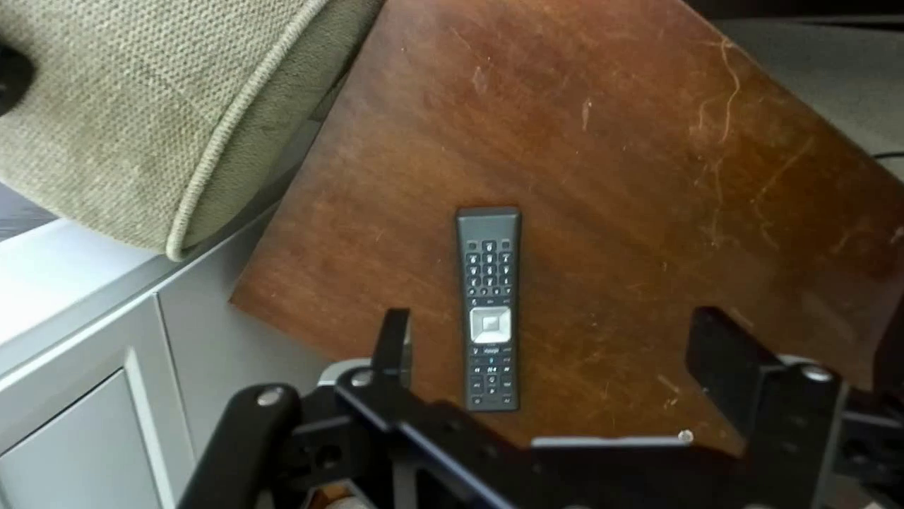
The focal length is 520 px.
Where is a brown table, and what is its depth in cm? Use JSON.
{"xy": [600, 177], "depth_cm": 41.0}
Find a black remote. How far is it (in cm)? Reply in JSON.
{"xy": [492, 282], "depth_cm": 43.2}
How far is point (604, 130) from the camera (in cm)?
39.8
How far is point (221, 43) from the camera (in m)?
0.280
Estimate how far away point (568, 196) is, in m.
0.415
